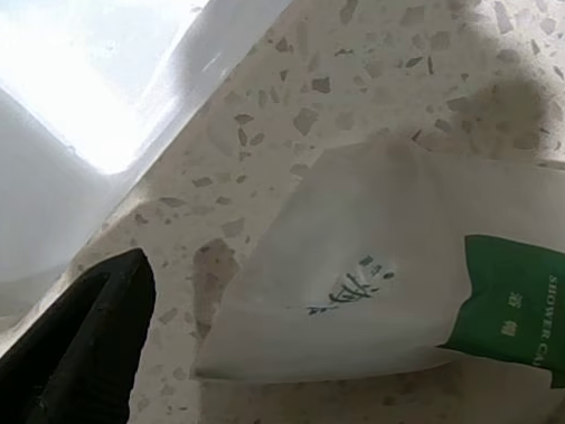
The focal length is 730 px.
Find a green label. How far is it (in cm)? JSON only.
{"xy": [524, 316], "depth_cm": 12.9}
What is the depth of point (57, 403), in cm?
9.3
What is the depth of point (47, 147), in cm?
24.1
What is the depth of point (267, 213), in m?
0.156
